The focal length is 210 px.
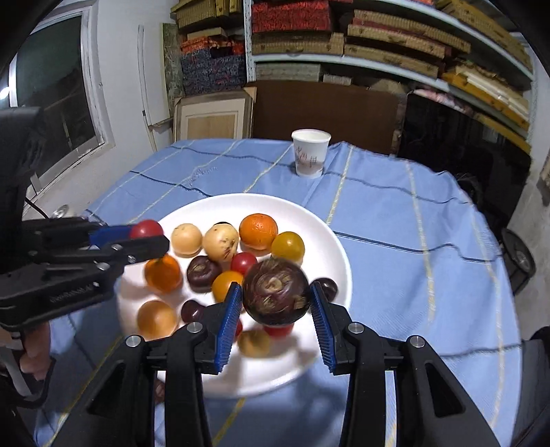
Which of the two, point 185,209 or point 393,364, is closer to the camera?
point 393,364

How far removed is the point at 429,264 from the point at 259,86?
126.8cm

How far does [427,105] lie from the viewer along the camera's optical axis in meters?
0.703

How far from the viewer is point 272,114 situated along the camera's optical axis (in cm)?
111.7

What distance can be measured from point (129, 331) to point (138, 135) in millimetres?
1462

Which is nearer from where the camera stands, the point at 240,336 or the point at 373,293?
the point at 240,336

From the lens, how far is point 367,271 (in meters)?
0.243

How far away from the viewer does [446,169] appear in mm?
843

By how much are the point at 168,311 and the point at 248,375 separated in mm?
93

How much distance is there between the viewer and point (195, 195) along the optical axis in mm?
366

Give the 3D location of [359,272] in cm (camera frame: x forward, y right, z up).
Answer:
(24.3, 10.1, -4.7)

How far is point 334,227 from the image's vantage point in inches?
11.88

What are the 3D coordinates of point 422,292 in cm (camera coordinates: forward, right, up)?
(19.8, 17.1, -6.8)

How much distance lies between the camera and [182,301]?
209 millimetres

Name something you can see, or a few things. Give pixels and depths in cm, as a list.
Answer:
- plate (319, 241): 24.8 cm
- dark brown round fruit (275, 292): 10.6 cm

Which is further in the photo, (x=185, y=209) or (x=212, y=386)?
(x=185, y=209)

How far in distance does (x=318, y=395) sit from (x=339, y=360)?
0.129 metres

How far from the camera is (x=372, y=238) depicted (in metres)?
0.282
